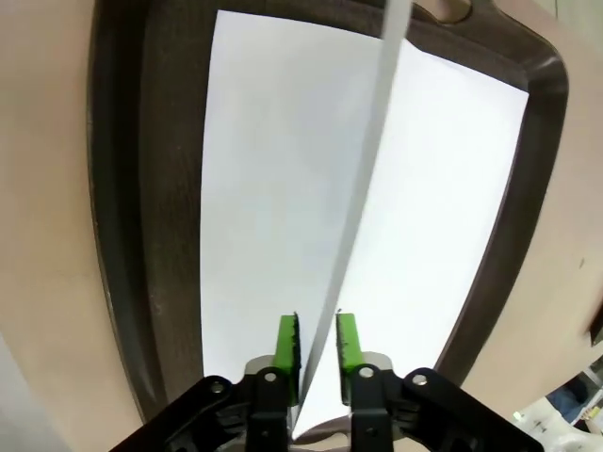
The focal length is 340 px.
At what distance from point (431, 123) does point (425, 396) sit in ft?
0.49

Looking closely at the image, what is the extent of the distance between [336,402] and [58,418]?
0.807 ft

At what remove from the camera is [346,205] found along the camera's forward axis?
186mm

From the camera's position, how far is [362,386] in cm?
9.7

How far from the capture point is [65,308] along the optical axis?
167 mm

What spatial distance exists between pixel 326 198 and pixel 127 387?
0.19 m

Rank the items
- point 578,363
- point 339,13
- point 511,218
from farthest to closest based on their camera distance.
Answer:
point 578,363, point 511,218, point 339,13

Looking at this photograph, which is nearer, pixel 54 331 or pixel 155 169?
pixel 155 169

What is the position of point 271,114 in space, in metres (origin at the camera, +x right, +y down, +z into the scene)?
(-0.017, -0.060, 0.151)

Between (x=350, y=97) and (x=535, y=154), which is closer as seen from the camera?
(x=350, y=97)

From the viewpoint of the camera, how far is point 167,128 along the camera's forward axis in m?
0.14

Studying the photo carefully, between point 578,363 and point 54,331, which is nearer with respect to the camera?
point 54,331

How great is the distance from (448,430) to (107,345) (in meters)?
0.20

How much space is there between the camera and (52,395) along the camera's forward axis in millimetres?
192

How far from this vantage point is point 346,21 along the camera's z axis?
139mm

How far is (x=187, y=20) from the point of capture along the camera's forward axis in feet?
0.39

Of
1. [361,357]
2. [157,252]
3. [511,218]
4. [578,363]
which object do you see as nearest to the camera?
[361,357]

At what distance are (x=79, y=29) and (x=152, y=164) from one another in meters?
0.08

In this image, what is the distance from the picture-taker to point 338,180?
177 mm

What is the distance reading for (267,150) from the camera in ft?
0.52

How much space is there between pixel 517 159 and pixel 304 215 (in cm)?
16.1

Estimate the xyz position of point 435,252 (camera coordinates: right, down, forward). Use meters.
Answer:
(0.088, 0.006, 0.223)

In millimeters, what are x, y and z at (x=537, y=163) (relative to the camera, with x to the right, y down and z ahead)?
(166, -58, 202)
